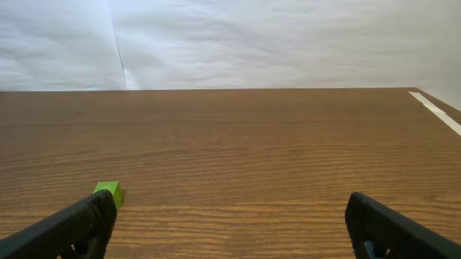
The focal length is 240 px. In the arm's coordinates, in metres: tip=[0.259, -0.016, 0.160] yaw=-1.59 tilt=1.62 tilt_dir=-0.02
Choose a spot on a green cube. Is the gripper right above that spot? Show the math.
Green cube: pixel (104, 184)
Spot straight below the gripper: below the image
Error right in the image ≈ -0.173 m
Error up in the image ≈ 0.144 m
Image right, in the arm's axes = (cos(yaw), sin(yaw)) = (cos(-1.59), sin(-1.59)) = (-0.019, -1.000)
Image up, in the arm's axes = (-sin(yaw), cos(yaw)) = (1.000, -0.019)
Move = error right · image right + error up · image up = -0.173 · (-0.019, -1.000) + 0.144 · (1.000, -0.019) = (0.147, 0.170) m
Goal = tip + move = (0.259, -0.016) + (0.147, 0.170) = (0.406, 0.154) m
Distance to move = √(0.147² + 0.170²) = 0.225 m
Lined up (within 0.02 m)? 0.225 ≥ 0.02, so no
